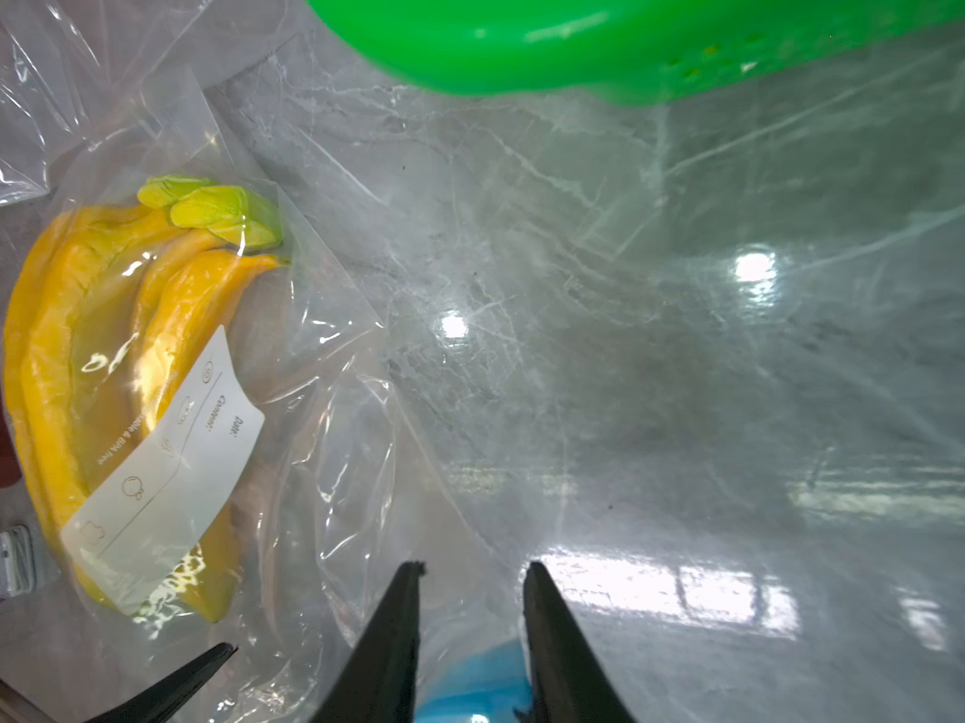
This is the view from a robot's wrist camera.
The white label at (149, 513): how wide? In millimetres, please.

I'd put it at 43 mm.

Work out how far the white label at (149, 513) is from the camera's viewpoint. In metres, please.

Maybe 0.181 m.

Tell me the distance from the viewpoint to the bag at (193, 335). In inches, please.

Looks like 7.3 in.

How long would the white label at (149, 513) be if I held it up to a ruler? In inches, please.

Roughly 4.1 in.

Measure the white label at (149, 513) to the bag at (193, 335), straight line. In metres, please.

My estimate is 0.077 m.

